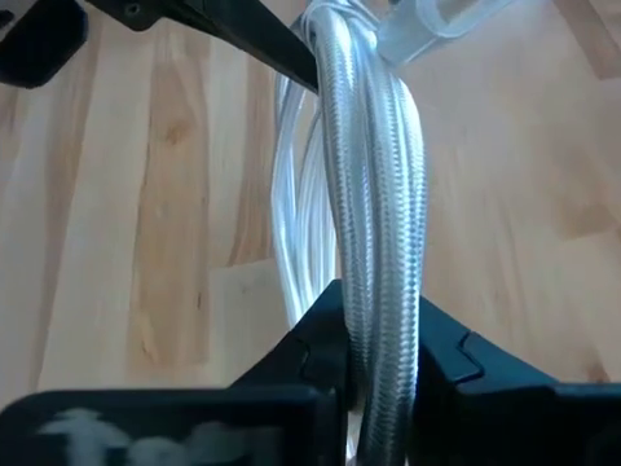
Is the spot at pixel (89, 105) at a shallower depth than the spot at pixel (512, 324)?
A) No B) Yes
A) No
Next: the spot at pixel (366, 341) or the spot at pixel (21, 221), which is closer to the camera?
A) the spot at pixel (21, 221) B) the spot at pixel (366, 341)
B) the spot at pixel (366, 341)
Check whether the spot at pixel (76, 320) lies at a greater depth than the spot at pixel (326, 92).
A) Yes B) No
A) Yes
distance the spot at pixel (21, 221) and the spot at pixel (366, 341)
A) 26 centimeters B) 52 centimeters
A) 26 centimeters
